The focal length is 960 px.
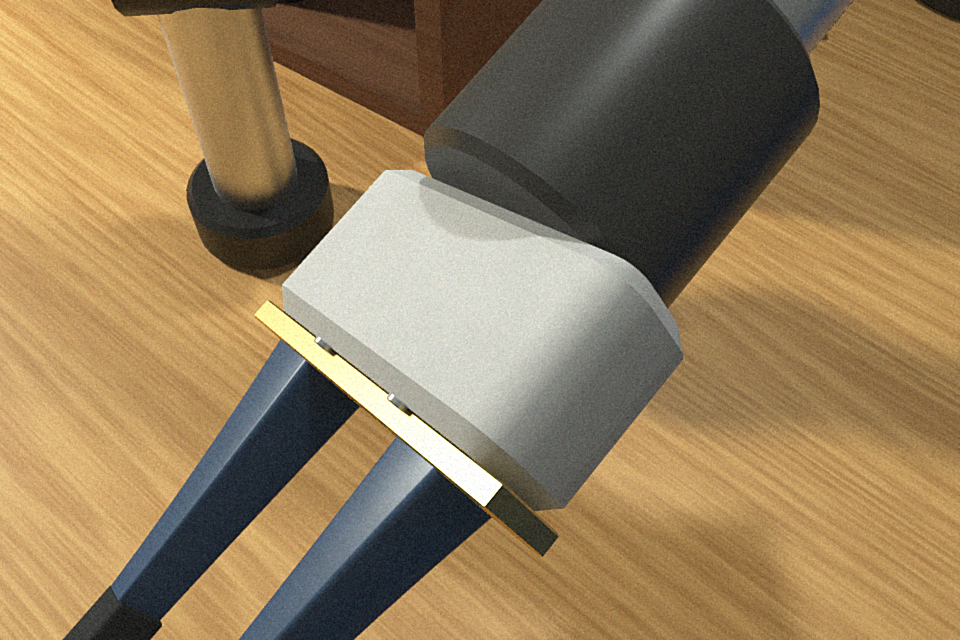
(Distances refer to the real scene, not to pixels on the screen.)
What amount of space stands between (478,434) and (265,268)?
1.258 feet

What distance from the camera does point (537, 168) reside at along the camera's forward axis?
196 mm

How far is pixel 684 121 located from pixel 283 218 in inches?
13.97

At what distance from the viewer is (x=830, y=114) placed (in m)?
0.619

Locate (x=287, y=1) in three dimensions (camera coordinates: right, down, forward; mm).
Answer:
(-131, -217, 653)

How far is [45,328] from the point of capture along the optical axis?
522 mm

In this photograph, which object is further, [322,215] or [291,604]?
[322,215]

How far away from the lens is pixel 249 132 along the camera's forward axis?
0.480 m

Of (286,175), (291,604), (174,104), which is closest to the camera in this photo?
(291,604)

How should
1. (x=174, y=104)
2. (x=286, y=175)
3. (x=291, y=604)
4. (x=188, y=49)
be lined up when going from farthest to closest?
(x=174, y=104) → (x=286, y=175) → (x=188, y=49) → (x=291, y=604)

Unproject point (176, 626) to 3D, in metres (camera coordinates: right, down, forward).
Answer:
(-0.136, 0.137, 0.430)

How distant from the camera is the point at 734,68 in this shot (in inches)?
7.99

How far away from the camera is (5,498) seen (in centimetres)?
46.5

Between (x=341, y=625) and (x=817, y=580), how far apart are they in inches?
12.42

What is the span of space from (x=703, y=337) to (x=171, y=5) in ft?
1.021

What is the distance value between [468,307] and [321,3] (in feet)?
1.686

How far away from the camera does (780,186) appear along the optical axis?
58.3cm

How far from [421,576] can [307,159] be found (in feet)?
1.271

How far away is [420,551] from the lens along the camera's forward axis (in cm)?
19.4

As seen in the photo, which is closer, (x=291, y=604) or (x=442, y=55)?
(x=291, y=604)

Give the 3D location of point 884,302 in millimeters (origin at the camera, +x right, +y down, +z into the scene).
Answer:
(225, -10, 533)

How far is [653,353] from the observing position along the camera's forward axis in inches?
7.54
